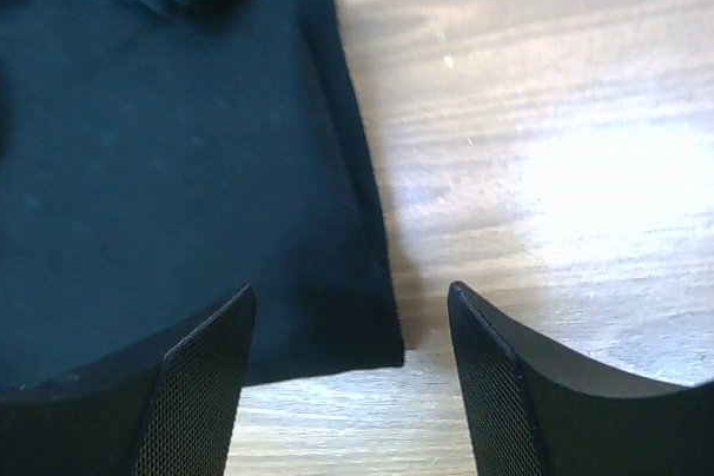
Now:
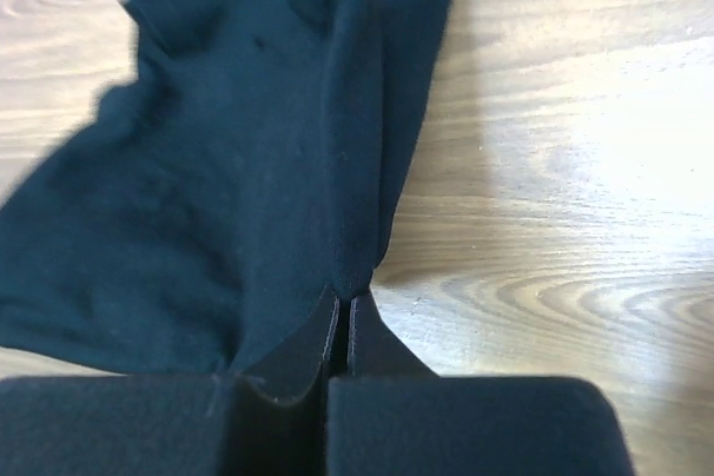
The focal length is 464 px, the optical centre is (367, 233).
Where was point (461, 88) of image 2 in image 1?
[400, 256]
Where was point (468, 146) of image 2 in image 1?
[418, 330]
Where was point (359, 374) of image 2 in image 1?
on the gripper
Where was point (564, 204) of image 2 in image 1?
hidden
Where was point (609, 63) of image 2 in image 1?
[582, 223]
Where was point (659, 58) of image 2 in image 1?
[642, 217]
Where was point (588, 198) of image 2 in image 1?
hidden
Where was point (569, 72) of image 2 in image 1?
[534, 235]
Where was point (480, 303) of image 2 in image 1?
out of view
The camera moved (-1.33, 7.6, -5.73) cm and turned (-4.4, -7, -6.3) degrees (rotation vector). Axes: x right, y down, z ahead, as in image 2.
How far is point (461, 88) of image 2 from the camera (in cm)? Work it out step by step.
Match in image 1: (400, 256)
Lens distortion: small
Without the rotation = (400, 256) rotated by (4.4, 7, 6.3) degrees = (457, 227)
Shift in y = 227 − 88 = 139 px
Pixels from centre = 227 − 233 = -6 px
Depth = (focal length × move down − pixels from centre × move ahead) / shift = (464 × 7.6 − (-6) × (-5.73)) / 139 = (3526.4 − 34.38) / 139 = 3492.02 / 139 = 25.1 cm
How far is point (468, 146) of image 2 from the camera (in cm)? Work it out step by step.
Match in image 1: (418, 330)
Lens distortion: small
Without the rotation = (418, 330) rotated by (4.4, 7, 6.3) degrees = (466, 303)
Shift in y = 303 − 146 = 157 px
Pixels from centre = 303 − 233 = 70 px
Depth = (focal length × move down − pixels from centre × move ahead) / shift = (464 × 7.6 − 70 × (-5.73)) / 157 = (3526.4 − (-401.1)) / 157 = 3927.5 / 157 = 25.0 cm
